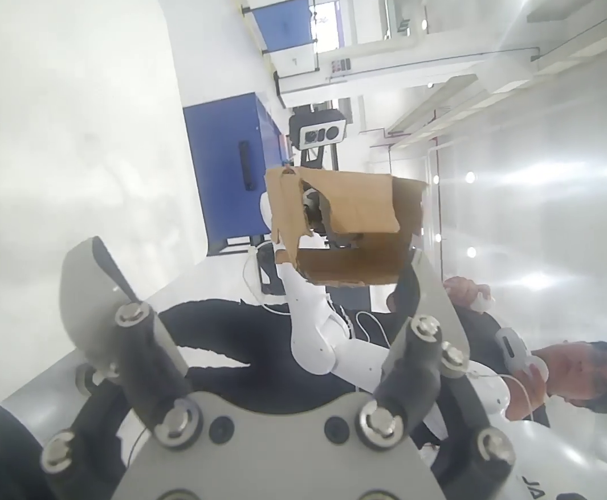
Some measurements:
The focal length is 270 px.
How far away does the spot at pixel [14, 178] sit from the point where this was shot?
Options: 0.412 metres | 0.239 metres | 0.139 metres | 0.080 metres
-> 0.239 metres
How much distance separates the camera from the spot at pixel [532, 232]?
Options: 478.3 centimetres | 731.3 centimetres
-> 478.3 centimetres
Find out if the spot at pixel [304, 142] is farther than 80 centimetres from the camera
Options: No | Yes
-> No
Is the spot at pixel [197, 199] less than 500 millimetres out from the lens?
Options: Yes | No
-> No
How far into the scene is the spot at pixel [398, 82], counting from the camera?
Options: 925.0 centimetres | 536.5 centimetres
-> 536.5 centimetres
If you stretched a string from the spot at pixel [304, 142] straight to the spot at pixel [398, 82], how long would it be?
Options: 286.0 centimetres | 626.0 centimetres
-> 626.0 centimetres
